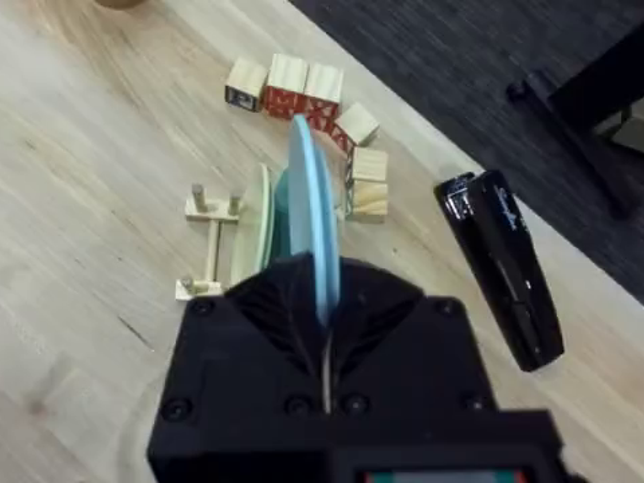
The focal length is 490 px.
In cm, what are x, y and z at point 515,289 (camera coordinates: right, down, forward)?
(16.4, 4.0, 41.5)

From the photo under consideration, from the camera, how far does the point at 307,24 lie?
470 mm

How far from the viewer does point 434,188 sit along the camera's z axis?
0.46 metres

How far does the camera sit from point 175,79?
0.43m

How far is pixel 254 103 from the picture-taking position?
1.398ft

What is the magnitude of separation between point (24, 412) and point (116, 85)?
27.2 centimetres

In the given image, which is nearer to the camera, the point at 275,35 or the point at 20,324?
the point at 20,324

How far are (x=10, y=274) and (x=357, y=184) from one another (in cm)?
28.3

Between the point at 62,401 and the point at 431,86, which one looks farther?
the point at 431,86

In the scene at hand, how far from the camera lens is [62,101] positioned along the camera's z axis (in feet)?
1.35

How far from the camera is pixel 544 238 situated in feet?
1.54

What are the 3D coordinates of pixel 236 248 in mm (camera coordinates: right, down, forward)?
(-69, 6, 396)

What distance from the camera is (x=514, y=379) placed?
1.429 feet

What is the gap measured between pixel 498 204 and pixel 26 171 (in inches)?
15.14

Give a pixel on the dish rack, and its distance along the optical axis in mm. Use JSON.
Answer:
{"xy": [215, 209], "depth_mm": 401}

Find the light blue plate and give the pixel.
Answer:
(309, 201)

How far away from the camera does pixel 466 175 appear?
1.487 ft

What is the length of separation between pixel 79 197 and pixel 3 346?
12.6 centimetres

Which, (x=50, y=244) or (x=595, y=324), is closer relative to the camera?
(x=50, y=244)
